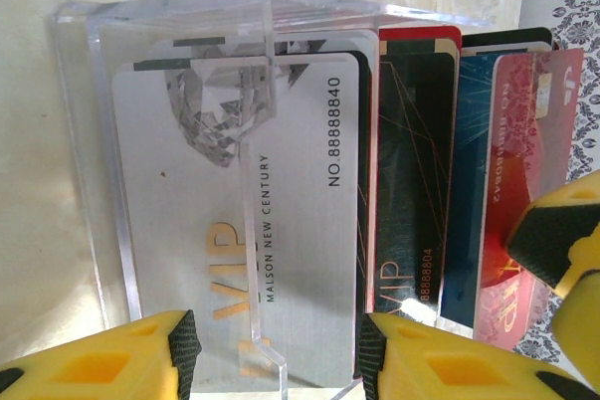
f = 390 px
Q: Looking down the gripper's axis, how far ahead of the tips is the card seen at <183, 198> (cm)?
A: The card seen at <183, 198> is 1.7 cm ahead.
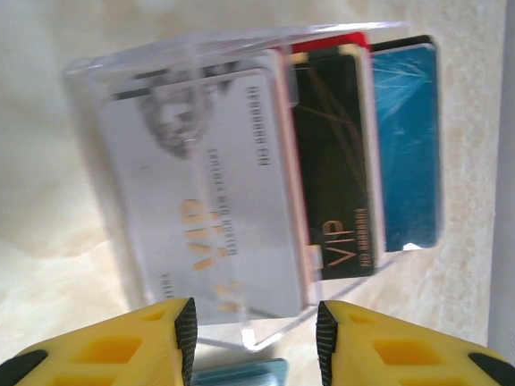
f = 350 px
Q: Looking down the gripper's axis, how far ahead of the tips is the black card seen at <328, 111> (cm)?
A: The black card seen at <328, 111> is 5.4 cm ahead.
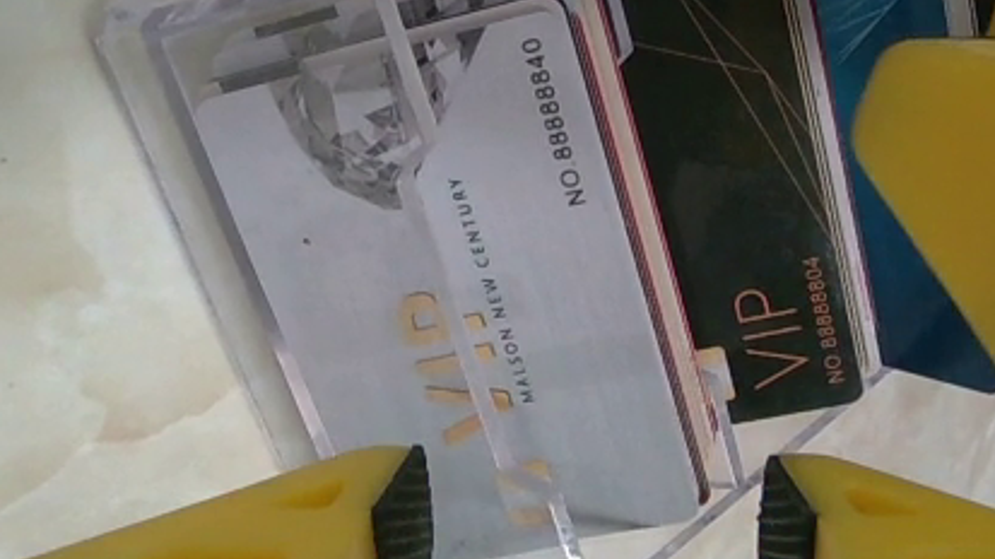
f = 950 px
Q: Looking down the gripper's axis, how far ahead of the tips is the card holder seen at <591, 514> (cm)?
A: The card holder seen at <591, 514> is 4.2 cm ahead.
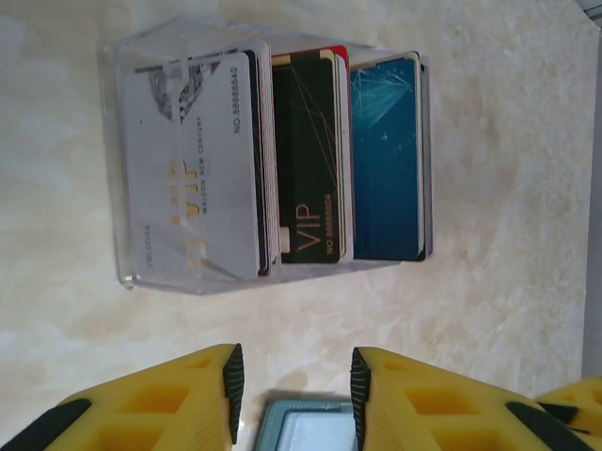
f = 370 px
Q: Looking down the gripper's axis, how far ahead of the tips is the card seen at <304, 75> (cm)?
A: The card seen at <304, 75> is 9.7 cm ahead.
